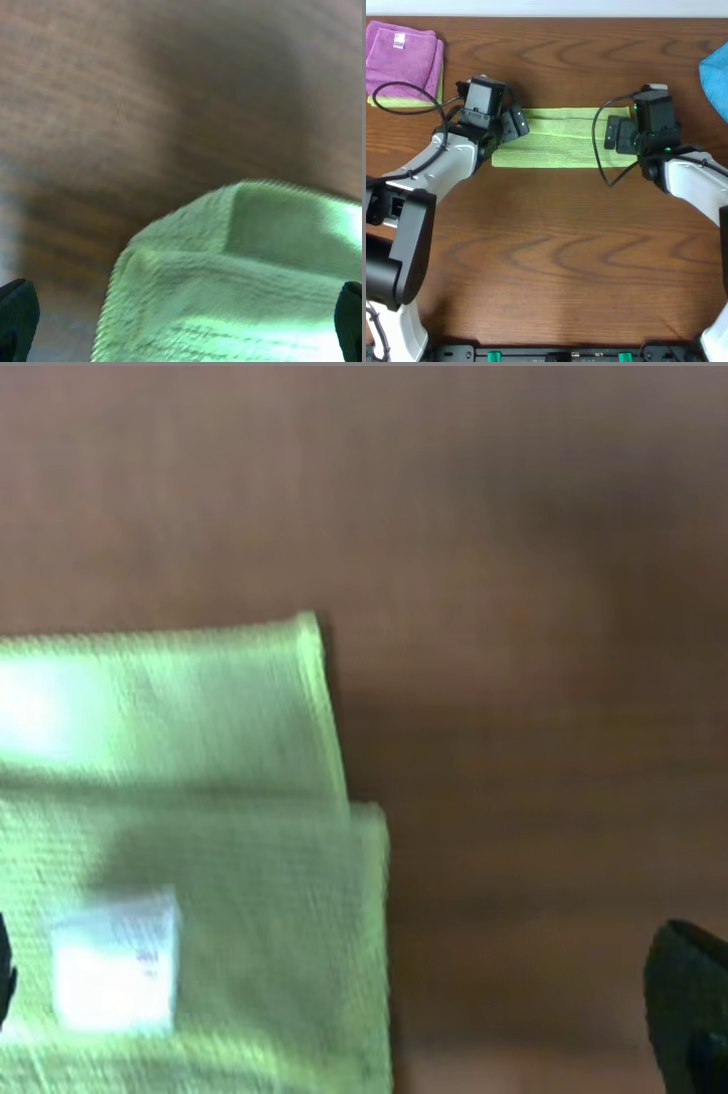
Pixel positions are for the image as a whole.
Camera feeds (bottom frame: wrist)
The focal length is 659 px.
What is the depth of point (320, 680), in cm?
14.9
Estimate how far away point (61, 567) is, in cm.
16.1
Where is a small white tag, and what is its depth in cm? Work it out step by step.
Position in the image: (112, 959)
Edges: (114, 905), (114, 1032)
Apparent size = 1032 - 905 = 127 px
True size ~ 2.5 cm
Distance = focal length * true size / apparent size = 659 * 2.5 / 127 = 13.0 cm
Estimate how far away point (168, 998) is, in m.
0.133
